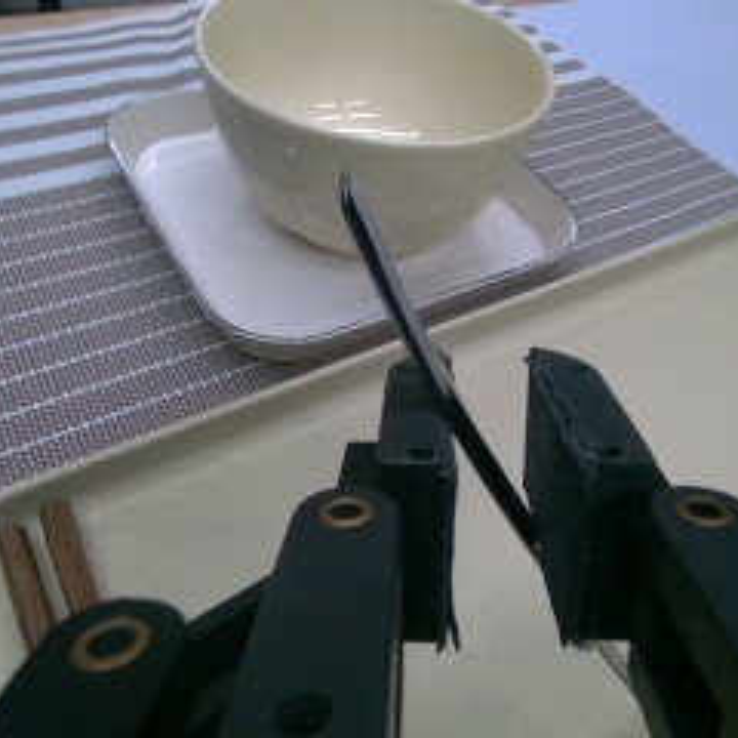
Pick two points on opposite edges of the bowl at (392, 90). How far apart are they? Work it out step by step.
Real size ≈ 9.6 cm
Opposite edges: (219, 127), (533, 127)
Size in the image = 533 - 219 = 314 px
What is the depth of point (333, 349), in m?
0.210
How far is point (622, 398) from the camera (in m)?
0.224
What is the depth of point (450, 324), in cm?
21.8
